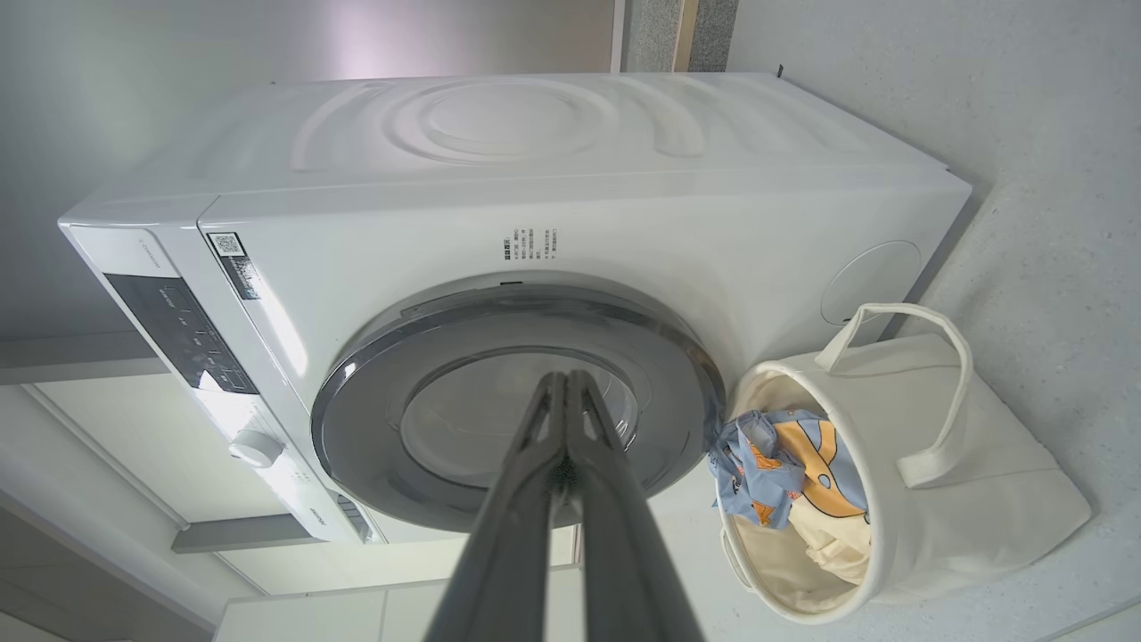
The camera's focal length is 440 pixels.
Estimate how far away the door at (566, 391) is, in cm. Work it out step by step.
Physical span ≈ 43.8 cm
Edges: (313, 440), (712, 363)
Span in the image = sqrt((712 - 313)^2 + (440 - 363)^2) = 406 px
Distance = focal length * physical span / span in the image = 440 * 43.8 / 406 = 47.5 cm
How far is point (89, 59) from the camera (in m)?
0.900
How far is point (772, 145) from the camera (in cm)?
46.6
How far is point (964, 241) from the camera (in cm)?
45.0
